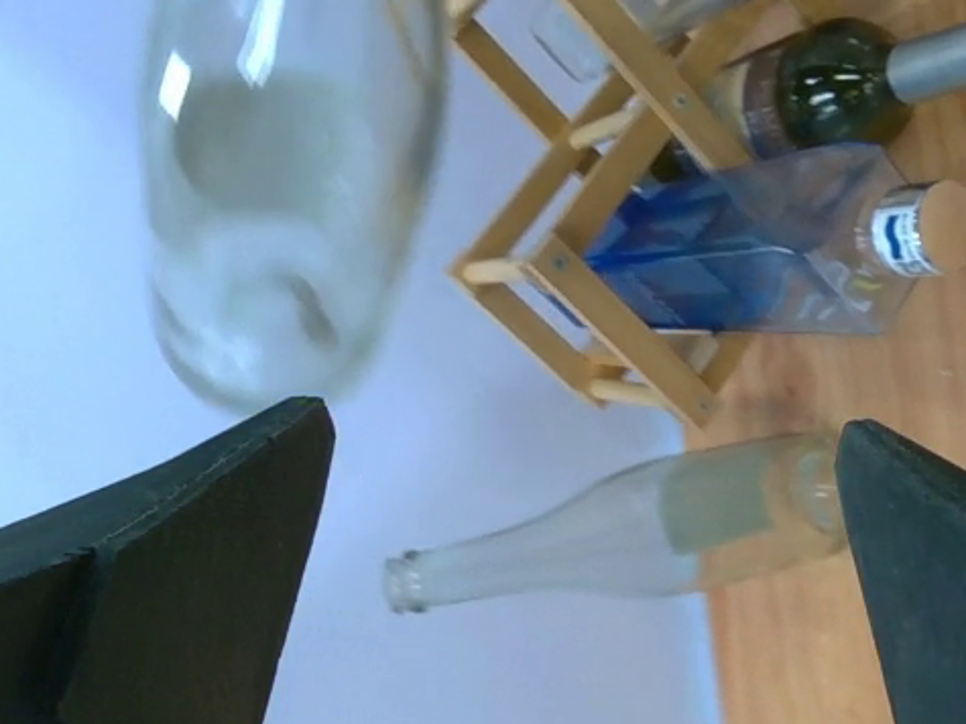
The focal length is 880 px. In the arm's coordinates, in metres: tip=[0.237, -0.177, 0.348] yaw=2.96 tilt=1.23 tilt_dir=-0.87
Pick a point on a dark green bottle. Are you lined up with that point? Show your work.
Dark green bottle: pixel (820, 90)
Going straight down, the gripper lands: right of the image
Error right in the image ~ -0.221 m
Error up in the image ~ 0.064 m
Image right, in the arm's axes = (cos(yaw), sin(yaw)) = (cos(2.96), sin(2.96)) = (-0.984, 0.181)
Image up, in the arm's axes = (-sin(yaw), cos(yaw)) = (-0.181, -0.984)
Move = error right * image right + error up * image up = -0.221 * (-0.984, 0.181) + 0.064 * (-0.181, -0.984) = (0.206, -0.103) m
Goal = tip + move = (0.237, -0.177) + (0.206, -0.103) = (0.443, -0.280) m
Distance to move = sqrt(0.206**2 + (-0.103)**2) = 0.230 m
Lined up (within 0.02 m)? 0.230 >= 0.02, so no
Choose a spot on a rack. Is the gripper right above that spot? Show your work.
Rack: pixel (651, 369)
Going straight down, the gripper lands: right of the image
Error right in the image ~ -0.231 m
Error up in the image ~ -0.069 m
Image right, in the arm's axes = (cos(yaw), sin(yaw)) = (cos(2.96), sin(2.96)) = (-0.984, 0.181)
Image up, in the arm's axes = (-sin(yaw), cos(yaw)) = (-0.181, -0.984)
Move = error right * image right + error up * image up = -0.231 * (-0.984, 0.181) + (-0.069) * (-0.181, -0.984) = (0.240, 0.026) m
Goal = tip + move = (0.237, -0.177) + (0.240, 0.026) = (0.477, -0.151) m
Distance to move = sqrt(0.240**2 + 0.026**2) = 0.241 m
Lined up (within 0.02 m)? 0.241 >= 0.02, so no
